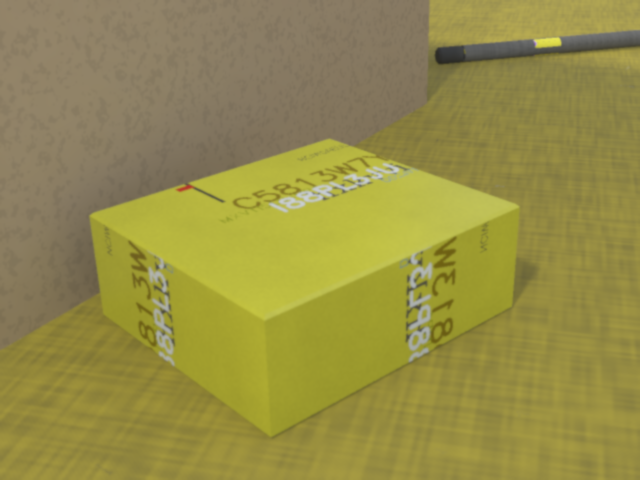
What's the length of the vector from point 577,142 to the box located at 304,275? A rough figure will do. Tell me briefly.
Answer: Straight line: 20 centimeters.
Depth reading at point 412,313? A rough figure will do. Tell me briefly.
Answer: 21 centimeters, roughly.
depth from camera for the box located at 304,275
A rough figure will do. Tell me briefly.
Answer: Depth: 20 centimeters.
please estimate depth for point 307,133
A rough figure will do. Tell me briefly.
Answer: About 33 centimeters.
